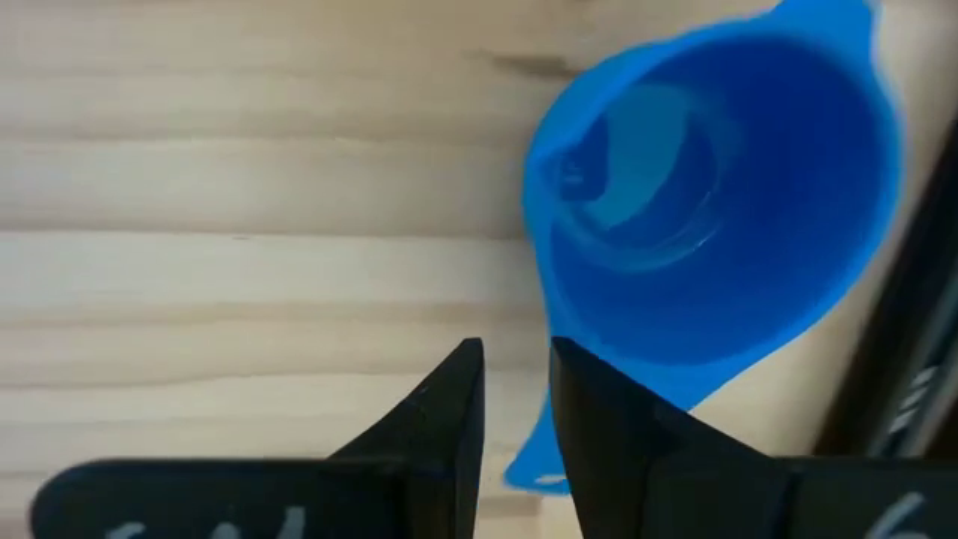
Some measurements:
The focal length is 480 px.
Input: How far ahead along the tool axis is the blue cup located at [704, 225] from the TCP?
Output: 5.5 cm
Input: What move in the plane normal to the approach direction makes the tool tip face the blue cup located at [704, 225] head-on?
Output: right: 6.4 cm; up: 1.5 cm
